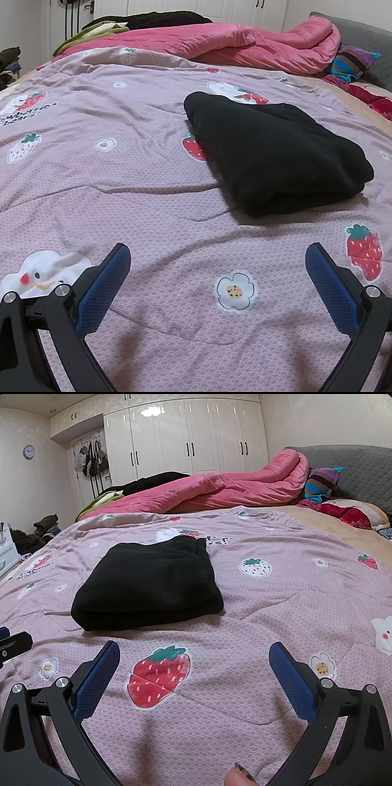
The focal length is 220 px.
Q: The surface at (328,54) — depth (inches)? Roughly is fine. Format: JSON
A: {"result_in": 39}
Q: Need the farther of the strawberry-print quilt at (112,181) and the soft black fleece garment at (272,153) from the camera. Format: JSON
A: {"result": "strawberry-print quilt"}
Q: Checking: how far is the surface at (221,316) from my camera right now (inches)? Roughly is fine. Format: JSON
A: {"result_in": 5}
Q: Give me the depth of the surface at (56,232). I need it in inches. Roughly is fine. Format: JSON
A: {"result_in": 7}
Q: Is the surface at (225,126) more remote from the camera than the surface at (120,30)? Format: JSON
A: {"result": false}
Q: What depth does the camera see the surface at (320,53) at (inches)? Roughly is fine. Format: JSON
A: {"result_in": 40}
